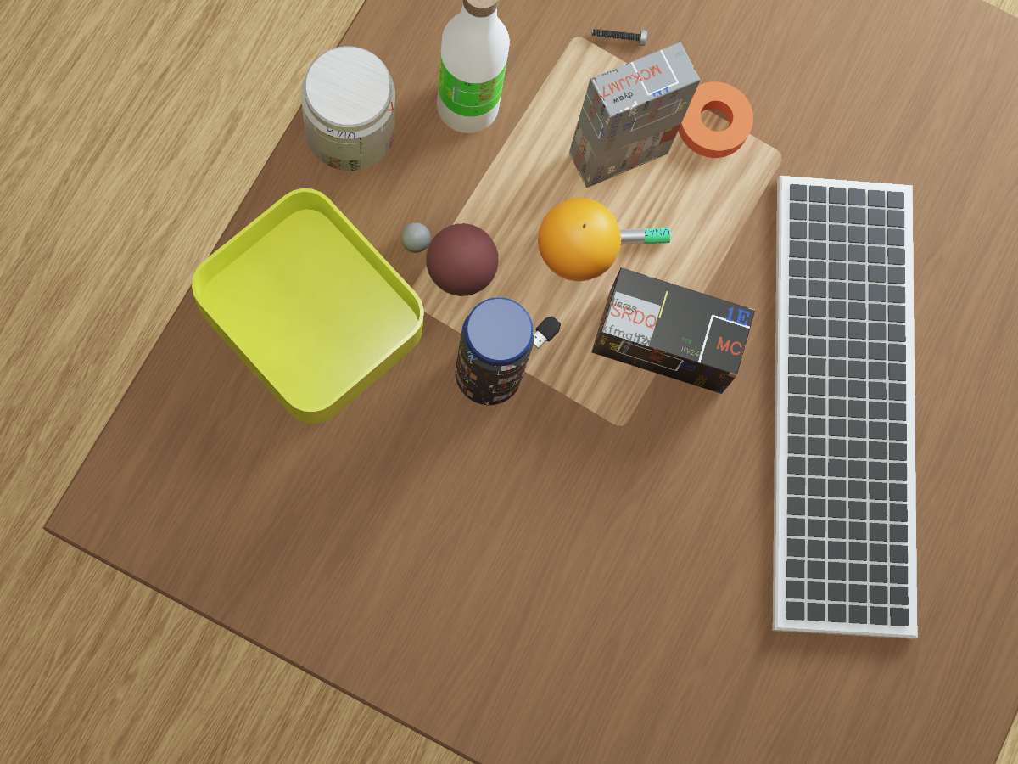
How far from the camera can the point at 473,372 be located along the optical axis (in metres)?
1.44

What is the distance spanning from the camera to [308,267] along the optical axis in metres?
1.55

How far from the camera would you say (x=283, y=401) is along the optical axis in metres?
1.49

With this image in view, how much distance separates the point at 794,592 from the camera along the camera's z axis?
1.50m

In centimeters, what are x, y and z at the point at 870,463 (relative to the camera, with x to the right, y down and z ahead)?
(33.3, 7.5, 153.1)

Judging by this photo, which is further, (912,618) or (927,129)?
(927,129)

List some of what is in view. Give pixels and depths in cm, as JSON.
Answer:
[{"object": "ball", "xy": [461, 260], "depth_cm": 149.8}, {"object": "jar", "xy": [349, 108], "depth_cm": 148.3}]

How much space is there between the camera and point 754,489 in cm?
153.4

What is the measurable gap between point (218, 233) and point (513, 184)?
0.91 metres

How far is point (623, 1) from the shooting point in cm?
164.4

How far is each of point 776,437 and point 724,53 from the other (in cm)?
39.0

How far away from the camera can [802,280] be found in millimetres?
1569

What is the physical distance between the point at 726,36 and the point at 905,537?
1.706ft

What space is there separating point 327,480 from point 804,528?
43.5 cm

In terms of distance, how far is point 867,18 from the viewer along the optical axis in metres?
1.66

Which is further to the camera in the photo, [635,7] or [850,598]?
[635,7]

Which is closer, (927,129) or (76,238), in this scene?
(927,129)

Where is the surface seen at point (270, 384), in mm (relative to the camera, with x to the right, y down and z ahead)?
(-213, 2, 1482)
